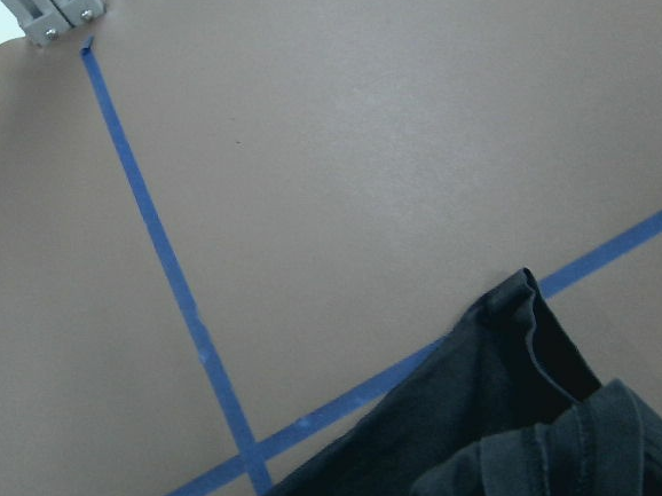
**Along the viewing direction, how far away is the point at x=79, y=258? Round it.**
34 cm

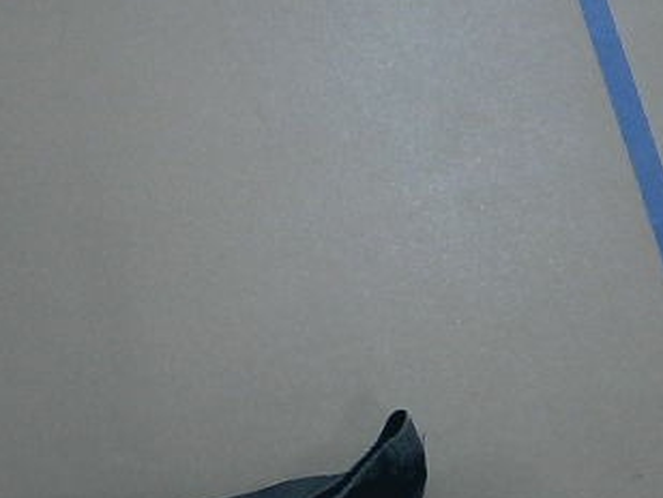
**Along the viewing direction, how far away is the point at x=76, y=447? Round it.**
31 cm

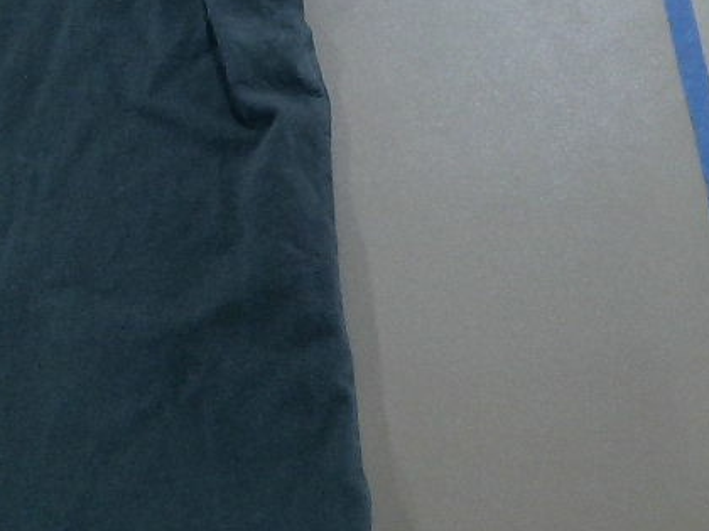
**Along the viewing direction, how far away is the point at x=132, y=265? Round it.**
29 cm

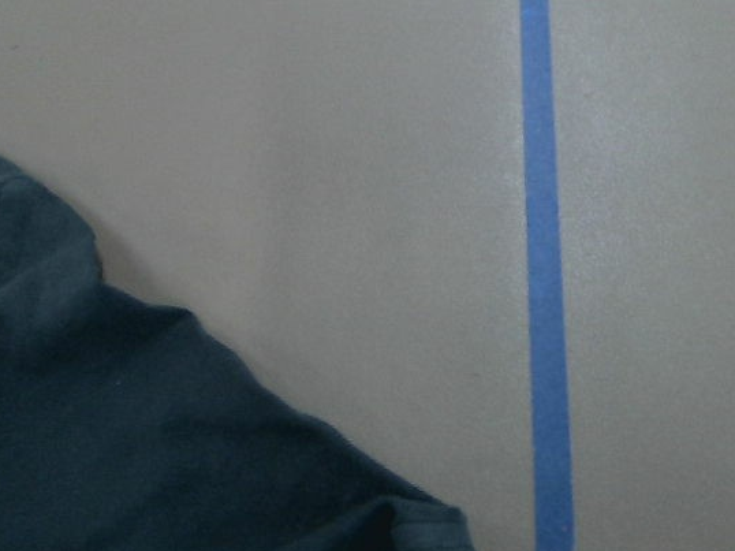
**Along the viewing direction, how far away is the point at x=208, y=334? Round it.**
20 cm

